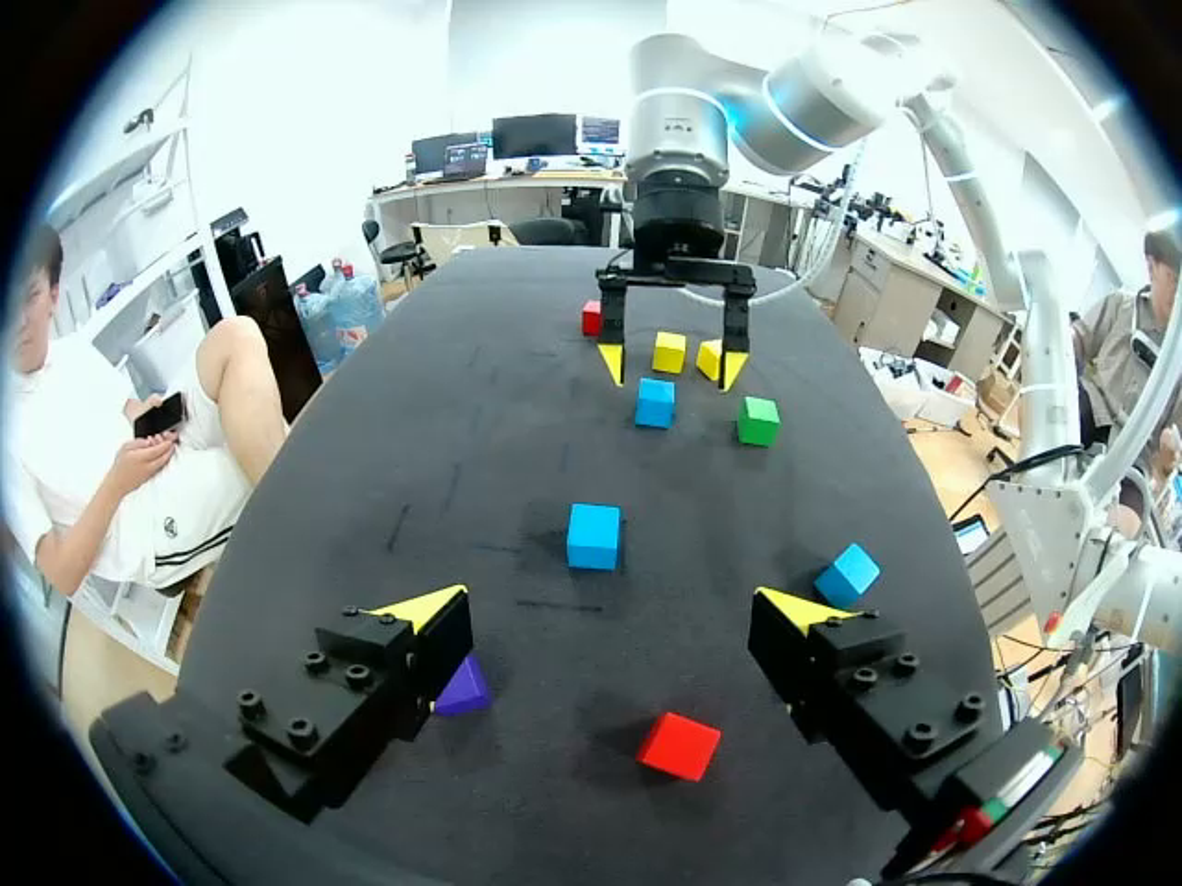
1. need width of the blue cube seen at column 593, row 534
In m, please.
approx. 0.030m
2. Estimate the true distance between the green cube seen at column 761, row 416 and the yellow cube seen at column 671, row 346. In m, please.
approx. 0.122m
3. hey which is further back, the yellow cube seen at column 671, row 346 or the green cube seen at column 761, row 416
the yellow cube
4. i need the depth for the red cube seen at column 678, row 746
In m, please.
approx. 0.146m
